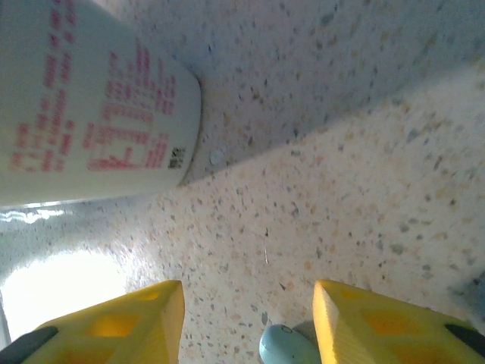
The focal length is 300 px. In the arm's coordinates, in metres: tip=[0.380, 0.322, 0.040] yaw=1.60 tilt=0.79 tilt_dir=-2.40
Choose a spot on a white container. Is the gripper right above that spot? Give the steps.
White container: pixel (100, 110)
Going straight down, the gripper lands at: (285, 280)
Gap right in the picture ≈ -0.039 m
Gap up in the picture ≈ 0.060 m
Picture right, in the arm's axes = (cos(yaw), sin(yaw)) = (cos(1.60), sin(1.60)) = (-0.029, 1.000)
Picture up, in the arm's axes = (-sin(yaw), cos(yaw)) = (-1.000, -0.029)
Move = gap right × picture right + gap up × picture up = -0.039 × (-0.029, 1.000) + 0.060 × (-1.000, -0.029) = (-0.059, -0.041) m
Goal = tip + move = (0.380, 0.322) + (-0.059, -0.041) = (0.321, 0.281) m
Distance to move = √((-0.059)² + (-0.041)²) = 0.072 m
Lined up (within 0.02 m)? 0.072 ≥ 0.02, so no
